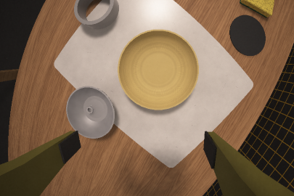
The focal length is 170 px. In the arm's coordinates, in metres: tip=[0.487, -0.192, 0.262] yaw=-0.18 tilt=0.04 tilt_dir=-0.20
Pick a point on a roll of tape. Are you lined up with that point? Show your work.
Roll of tape: pixel (86, 1)
Spot straight below the gripper: (152, 91)
Offset right in the picture ~ -0.149 m
Offset up in the picture ~ 0.220 m
Picture right, in the arm's axes = (cos(yaw), sin(yaw)) = (cos(-0.18), sin(-0.18)) = (0.984, -0.179)
Picture up, in the arm's axes = (-sin(yaw), cos(yaw)) = (0.179, 0.984)
Move = offset right * picture right + offset up * picture up = -0.149 * (0.984, -0.179) + 0.220 * (0.179, 0.984) = (-0.107, 0.243) m
Target = tip + move = (0.487, -0.192) + (-0.107, 0.243) = (0.380, 0.051) m
Distance to move = sqrt((-0.107)**2 + 0.243**2) = 0.266 m
Lined up (within 0.02 m)? 0.266 >= 0.02, so no
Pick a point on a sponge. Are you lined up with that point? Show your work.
Sponge: pixel (257, 0)
Spot straight below the gripper: (152, 91)
Offset right in the picture ~ 0.254 m
Offset up in the picture ~ 0.223 m
Picture right, in the arm's axes = (cos(yaw), sin(yaw)) = (cos(-0.18), sin(-0.18)) = (0.984, -0.179)
Picture up, in the arm's axes = (-sin(yaw), cos(yaw)) = (0.179, 0.984)
Move = offset right * picture right + offset up * picture up = 0.254 * (0.984, -0.179) + 0.223 * (0.179, 0.984) = (0.290, 0.174) m
Target = tip + move = (0.487, -0.192) + (0.290, 0.174) = (0.777, -0.018) m
Distance to move = sqrt(0.290**2 + 0.174**2) = 0.338 m
Lined up (within 0.02 m)? 0.338 >= 0.02, so no
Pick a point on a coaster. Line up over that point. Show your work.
Coaster: pixel (247, 35)
Spot straight below the gripper: (152, 91)
Offset right in the picture ~ 0.232 m
Offset up in the picture ~ 0.137 m
Picture right, in the arm's axes = (cos(yaw), sin(yaw)) = (cos(-0.18), sin(-0.18)) = (0.984, -0.179)
Picture up, in the arm's axes = (-sin(yaw), cos(yaw)) = (0.179, 0.984)
Move = offset right * picture right + offset up * picture up = 0.232 * (0.984, -0.179) + 0.137 * (0.179, 0.984) = (0.253, 0.093) m
Target = tip + move = (0.487, -0.192) + (0.253, 0.093) = (0.740, -0.099) m
Distance to move = sqrt(0.253**2 + 0.093**2) = 0.270 m
Lined up already (within 0.02 m)? 0.270 >= 0.02, so no
